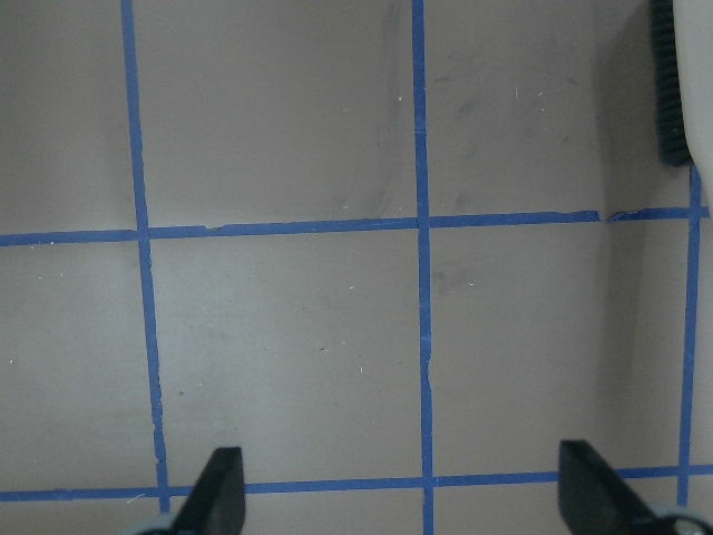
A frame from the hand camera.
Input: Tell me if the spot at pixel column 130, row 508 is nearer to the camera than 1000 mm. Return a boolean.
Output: true
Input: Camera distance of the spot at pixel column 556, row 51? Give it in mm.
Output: 434
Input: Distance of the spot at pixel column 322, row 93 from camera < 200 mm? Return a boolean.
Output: false
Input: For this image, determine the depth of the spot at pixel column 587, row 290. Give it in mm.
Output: 458
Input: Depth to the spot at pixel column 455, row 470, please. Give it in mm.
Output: 477
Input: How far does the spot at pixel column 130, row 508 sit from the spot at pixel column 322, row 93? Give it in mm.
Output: 415
